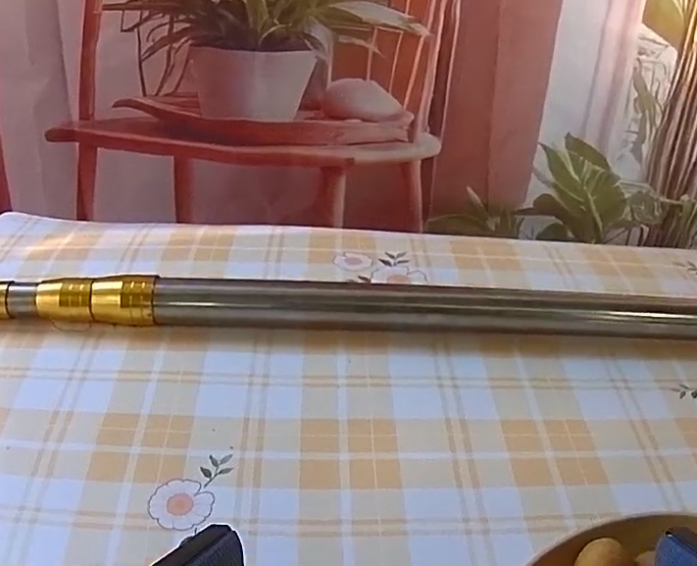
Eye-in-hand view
More than 100 centimeters between the camera and the point at (123, 315)? Format: JSON
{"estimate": false}
Estimate the distance that separates the point at (123, 315) and the point at (547, 231). Report lengths in cm. Format: JSON
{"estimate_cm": 59.7}
What's the distance to the point at (418, 146) from the camera position? Report lengths in cm. Format: JSON
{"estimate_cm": 83.5}
depth from camera for the point at (547, 231)
Report lengths in cm. Format: JSON
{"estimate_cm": 88.3}
Give me the range from the camera to the point at (685, 122). Report lengths in cm. Format: JSON
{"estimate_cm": 78.2}
